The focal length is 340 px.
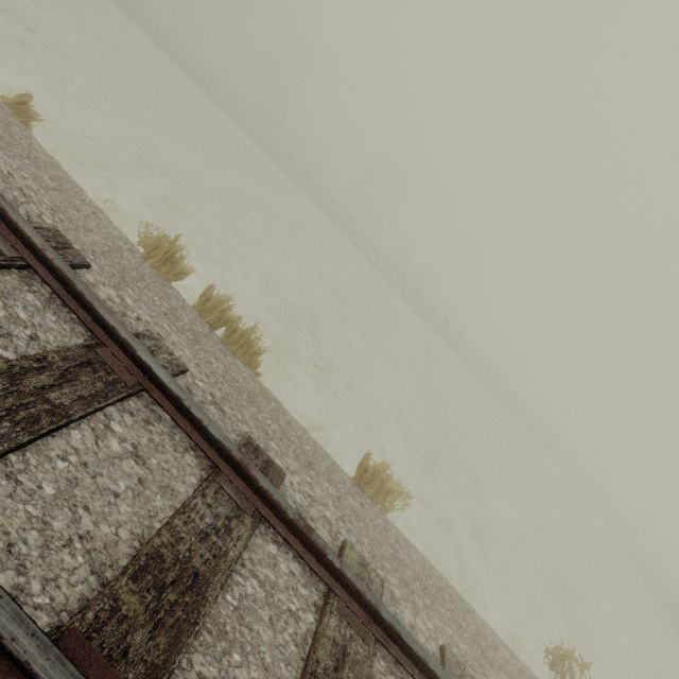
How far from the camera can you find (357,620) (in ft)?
9.09

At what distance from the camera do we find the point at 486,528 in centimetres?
971

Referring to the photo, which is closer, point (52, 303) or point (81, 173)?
point (52, 303)

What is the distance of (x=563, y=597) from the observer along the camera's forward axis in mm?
10258

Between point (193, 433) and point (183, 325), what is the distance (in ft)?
5.62

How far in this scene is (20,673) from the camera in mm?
1390

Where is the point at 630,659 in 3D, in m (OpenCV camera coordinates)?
(9.05, 9.94, 10.55)

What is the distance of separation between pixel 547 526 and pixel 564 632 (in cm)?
624

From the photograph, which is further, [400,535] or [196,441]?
[400,535]

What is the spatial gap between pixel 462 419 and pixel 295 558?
15.1m

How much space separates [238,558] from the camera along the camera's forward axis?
2410mm

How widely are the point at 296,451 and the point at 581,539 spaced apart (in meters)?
19.8

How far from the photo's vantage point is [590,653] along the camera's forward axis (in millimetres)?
8945

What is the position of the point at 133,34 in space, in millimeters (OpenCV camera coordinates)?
(-13476, -19920, 22172)

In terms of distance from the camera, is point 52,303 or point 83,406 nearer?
point 83,406

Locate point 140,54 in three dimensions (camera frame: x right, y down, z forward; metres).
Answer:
(-11.41, -16.34, 19.47)

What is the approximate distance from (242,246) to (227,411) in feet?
28.2

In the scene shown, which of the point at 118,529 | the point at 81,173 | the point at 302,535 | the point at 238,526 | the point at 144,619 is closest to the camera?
the point at 144,619

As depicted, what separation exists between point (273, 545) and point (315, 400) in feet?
15.9

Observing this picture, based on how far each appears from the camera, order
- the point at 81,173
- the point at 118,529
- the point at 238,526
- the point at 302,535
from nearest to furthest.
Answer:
the point at 118,529 → the point at 238,526 → the point at 302,535 → the point at 81,173

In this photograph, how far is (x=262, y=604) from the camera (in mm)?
2377

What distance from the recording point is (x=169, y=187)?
983 centimetres

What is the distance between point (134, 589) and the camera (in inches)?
73.5
